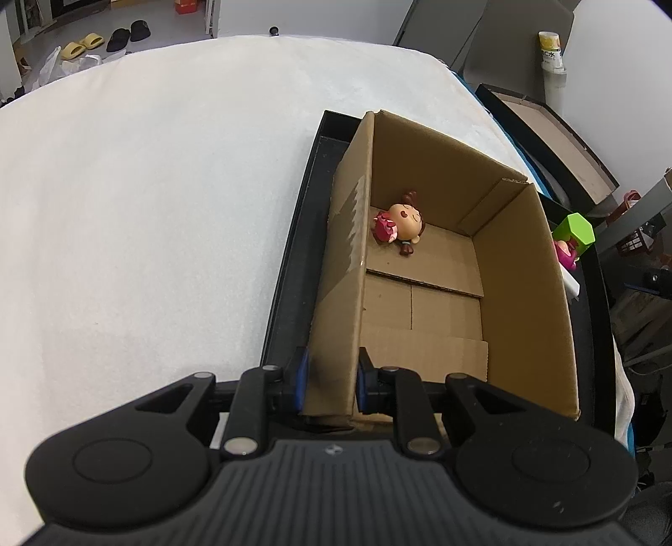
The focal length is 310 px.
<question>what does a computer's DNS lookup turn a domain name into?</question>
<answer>An IP address</answer>
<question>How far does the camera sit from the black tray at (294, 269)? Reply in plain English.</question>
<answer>Around 23.6 cm.</answer>
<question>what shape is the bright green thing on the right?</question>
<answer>It's a chunky block with a roughly hexagonal outline.</answer>
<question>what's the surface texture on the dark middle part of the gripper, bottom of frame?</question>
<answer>It has parallel raised ridges running along it.</answer>
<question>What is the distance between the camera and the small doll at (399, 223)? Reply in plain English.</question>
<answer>Looks like 23.9 cm.</answer>
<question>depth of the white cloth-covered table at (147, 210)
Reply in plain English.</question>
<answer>23.0 cm from the camera.</answer>
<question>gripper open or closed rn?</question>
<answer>Open, with the fingers apart</answer>
